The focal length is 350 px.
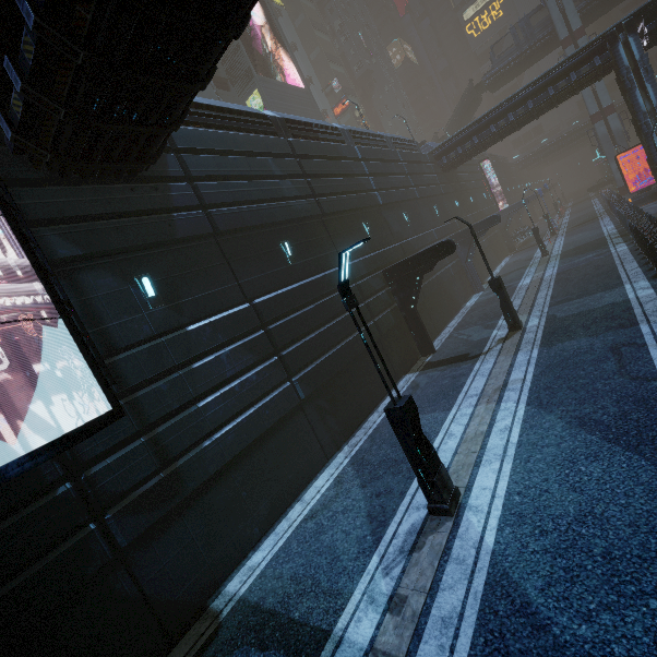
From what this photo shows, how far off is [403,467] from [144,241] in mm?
9098

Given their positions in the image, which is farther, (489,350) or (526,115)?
(526,115)

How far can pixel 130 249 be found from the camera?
8809mm

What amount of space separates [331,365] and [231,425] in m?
4.64

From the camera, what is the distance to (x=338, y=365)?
13240 mm

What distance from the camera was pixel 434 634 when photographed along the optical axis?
5036 millimetres

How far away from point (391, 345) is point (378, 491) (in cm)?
872

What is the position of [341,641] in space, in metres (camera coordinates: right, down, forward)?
(0.20, 5.02, 5.58)

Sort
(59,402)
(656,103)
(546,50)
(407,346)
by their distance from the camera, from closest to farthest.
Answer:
(59,402) → (407,346) → (656,103) → (546,50)

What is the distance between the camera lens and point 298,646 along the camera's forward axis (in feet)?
19.1

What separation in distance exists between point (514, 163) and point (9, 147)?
262ft

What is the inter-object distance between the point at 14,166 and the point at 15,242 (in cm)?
206

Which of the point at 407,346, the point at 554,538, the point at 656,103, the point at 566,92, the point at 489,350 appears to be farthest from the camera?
the point at 566,92

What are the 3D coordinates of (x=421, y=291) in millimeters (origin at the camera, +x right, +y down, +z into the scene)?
(5502, -2161, 20677)

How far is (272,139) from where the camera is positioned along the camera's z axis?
14.4 metres

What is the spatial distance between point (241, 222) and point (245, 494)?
8.44m

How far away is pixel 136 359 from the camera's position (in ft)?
26.5

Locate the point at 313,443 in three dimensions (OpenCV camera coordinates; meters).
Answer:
(-0.49, 3.80, 11.50)

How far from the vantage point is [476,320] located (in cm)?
2009

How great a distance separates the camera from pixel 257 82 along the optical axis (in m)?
34.2

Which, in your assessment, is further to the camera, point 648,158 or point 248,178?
point 648,158

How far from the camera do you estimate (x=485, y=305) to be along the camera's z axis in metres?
22.6
